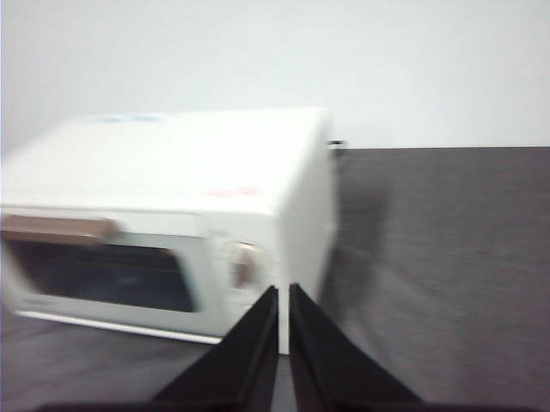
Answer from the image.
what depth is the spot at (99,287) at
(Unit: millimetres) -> 505 millimetres
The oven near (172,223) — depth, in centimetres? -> 31.6 centimetres
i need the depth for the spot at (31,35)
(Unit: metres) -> 0.791 metres
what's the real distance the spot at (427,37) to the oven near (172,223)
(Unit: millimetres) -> 522 millimetres
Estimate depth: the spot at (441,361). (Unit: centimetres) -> 38.2 centimetres
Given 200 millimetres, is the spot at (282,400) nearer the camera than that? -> no
